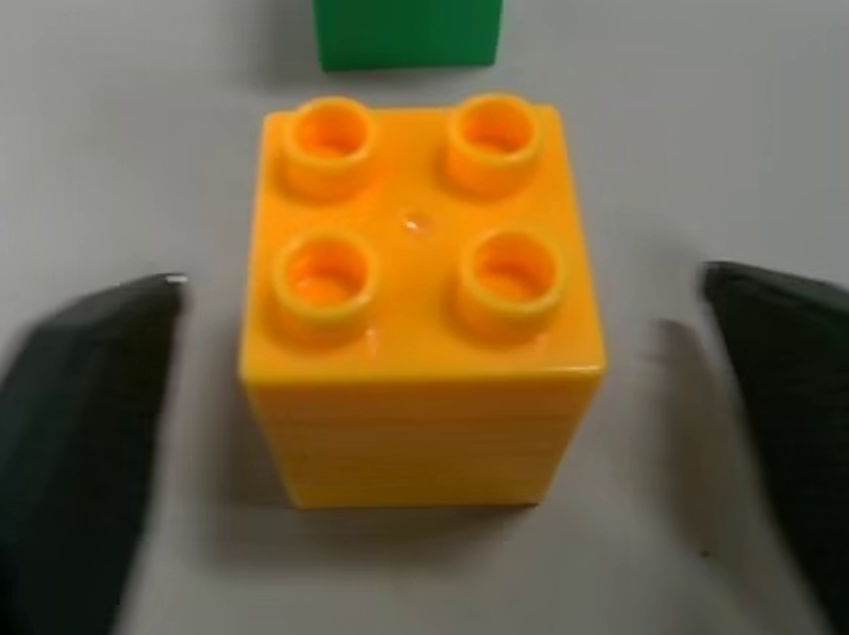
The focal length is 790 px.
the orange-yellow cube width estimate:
34 mm.
